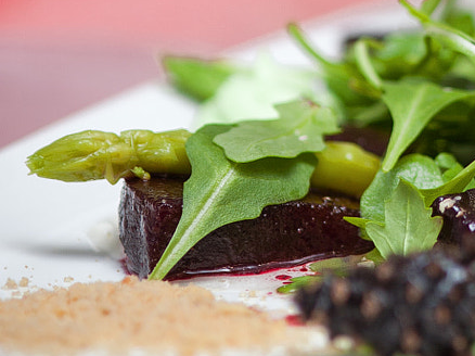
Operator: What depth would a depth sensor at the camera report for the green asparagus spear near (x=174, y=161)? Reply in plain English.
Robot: Its depth is about 25.4 inches.
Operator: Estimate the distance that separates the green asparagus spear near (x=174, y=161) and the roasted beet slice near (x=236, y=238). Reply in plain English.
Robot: Just about 1.0 inches.
